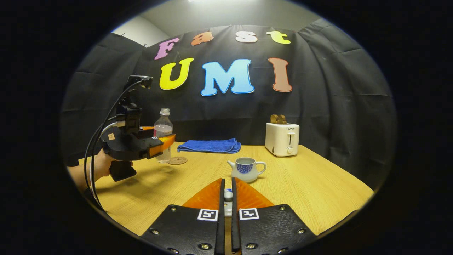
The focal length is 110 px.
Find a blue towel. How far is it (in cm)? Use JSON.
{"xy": [227, 146], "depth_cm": 58.4}
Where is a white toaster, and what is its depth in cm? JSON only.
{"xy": [282, 133], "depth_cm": 44.7}
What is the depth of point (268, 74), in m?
0.639
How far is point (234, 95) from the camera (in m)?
0.678
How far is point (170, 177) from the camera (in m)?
0.309
